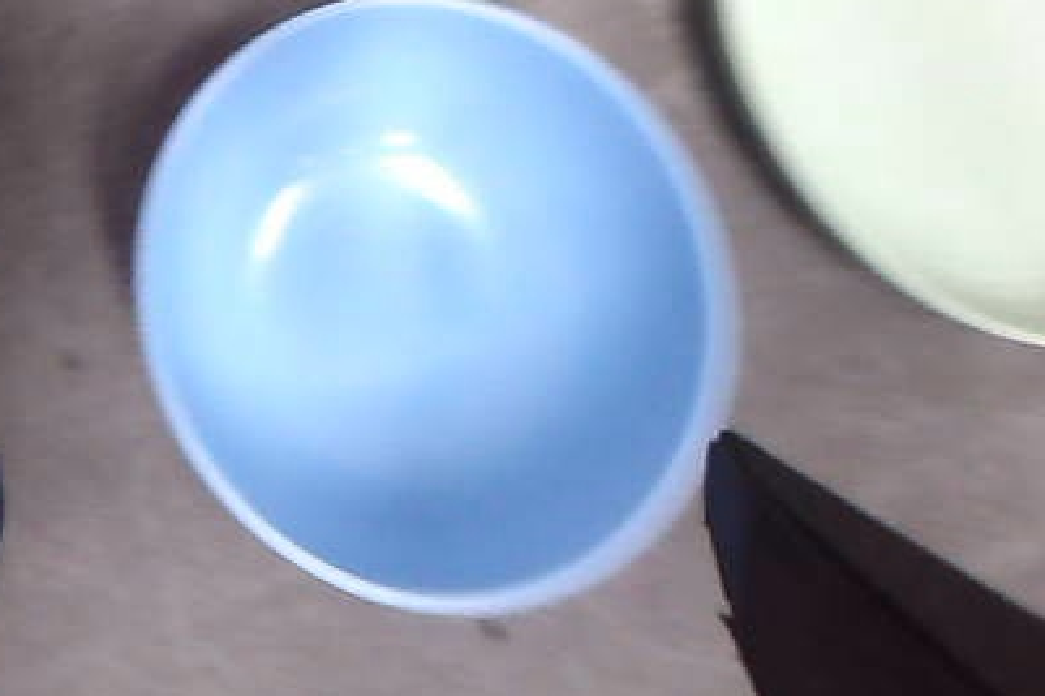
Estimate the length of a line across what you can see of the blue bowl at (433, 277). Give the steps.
Real span ≈ 14.0 cm
Opposite edges: (136, 303), (733, 303)
Span in pixels = 733 − 136 = 597 px
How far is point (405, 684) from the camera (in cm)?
29.3
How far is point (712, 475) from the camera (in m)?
0.12
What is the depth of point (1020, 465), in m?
0.35
